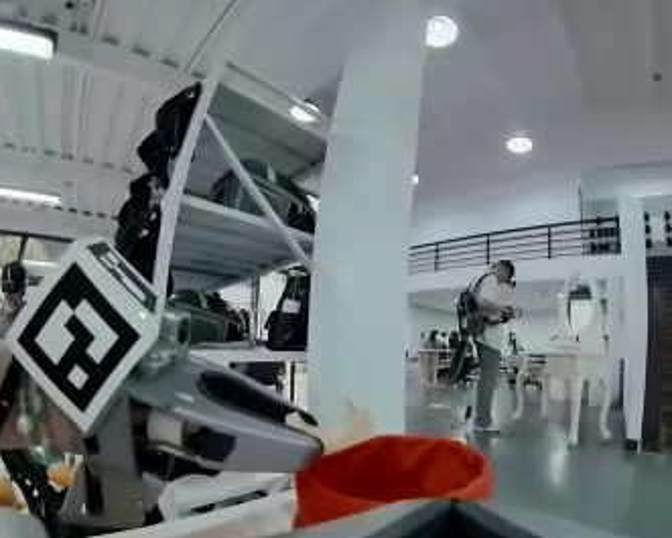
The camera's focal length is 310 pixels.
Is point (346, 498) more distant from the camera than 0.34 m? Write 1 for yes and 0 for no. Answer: 0
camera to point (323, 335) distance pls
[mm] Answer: 978 mm.
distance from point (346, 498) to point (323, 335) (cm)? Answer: 80.3 cm.
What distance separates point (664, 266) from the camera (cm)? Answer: 337.6 cm.
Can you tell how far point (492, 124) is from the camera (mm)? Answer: 5821 mm.
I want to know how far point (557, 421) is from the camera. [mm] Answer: 2343 mm.
